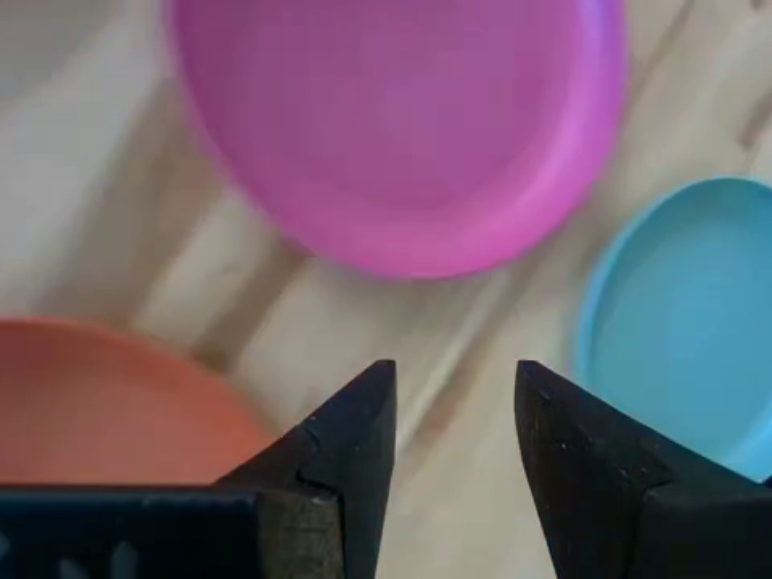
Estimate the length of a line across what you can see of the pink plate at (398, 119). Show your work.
True size ≈ 17.9 cm
Opposite edges: (209, 139), (615, 139)
Size in the image = 615 - 209 = 406 px
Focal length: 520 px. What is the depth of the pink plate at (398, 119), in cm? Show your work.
Depth = focal length * true size / size in the image = 520 * 17.9 / 406 = 22.9 cm
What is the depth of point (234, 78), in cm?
20.6
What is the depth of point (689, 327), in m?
0.303
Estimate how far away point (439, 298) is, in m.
0.253
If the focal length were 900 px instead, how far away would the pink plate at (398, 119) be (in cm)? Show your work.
Depth = focal length * true size / size in the image = 900 * 17.9 / 406 = 39.7 cm
